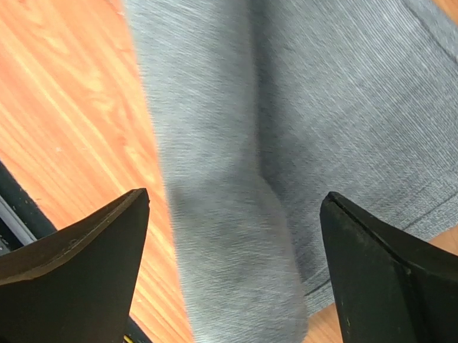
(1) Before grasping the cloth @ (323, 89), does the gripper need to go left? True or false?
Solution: False.
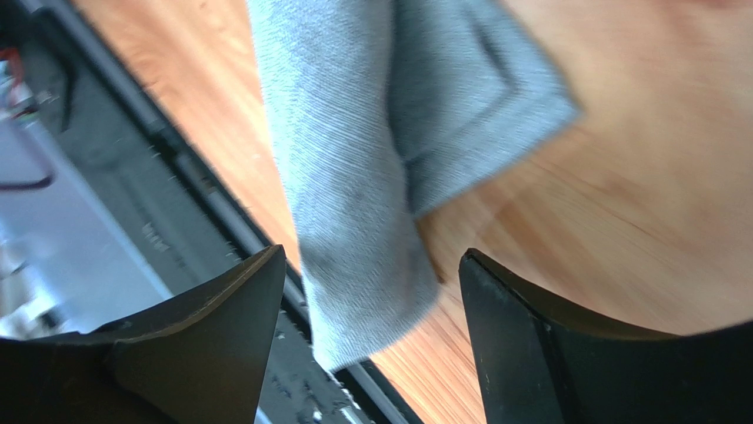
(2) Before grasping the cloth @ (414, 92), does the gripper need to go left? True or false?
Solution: False.
